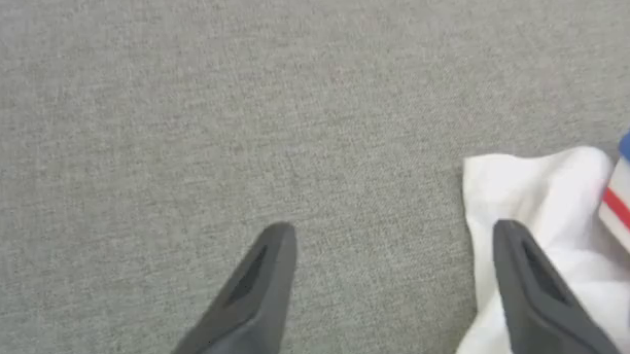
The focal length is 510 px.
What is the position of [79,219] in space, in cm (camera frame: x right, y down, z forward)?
(-6.9, 1.3, 15.7)

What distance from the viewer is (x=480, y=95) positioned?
0.185 metres

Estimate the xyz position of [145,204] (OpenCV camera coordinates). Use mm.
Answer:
(-51, 8, 159)

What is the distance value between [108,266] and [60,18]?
0.101m

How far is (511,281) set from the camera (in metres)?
0.090

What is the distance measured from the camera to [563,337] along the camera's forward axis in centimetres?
7.4

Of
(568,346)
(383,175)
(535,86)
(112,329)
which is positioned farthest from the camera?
(535,86)

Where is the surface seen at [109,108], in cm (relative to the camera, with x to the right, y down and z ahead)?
(-6.7, -2.3, 17.7)

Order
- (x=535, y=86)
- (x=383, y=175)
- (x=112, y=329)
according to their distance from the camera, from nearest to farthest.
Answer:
(x=112, y=329), (x=383, y=175), (x=535, y=86)

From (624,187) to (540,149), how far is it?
34 millimetres

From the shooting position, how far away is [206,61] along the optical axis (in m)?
0.189

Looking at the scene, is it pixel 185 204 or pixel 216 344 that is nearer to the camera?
pixel 216 344

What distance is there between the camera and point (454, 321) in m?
0.142

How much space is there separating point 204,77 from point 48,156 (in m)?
0.055

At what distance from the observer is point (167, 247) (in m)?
0.153

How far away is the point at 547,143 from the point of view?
17.5 cm

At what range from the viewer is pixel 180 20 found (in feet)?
0.651

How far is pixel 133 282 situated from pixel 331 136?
76mm

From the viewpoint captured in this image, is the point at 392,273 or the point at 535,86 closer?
the point at 392,273

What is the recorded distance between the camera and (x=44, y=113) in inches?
6.91

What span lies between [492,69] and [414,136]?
0.154 ft

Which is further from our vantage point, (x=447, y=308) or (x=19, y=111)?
(x=19, y=111)

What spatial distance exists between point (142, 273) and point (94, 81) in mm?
73
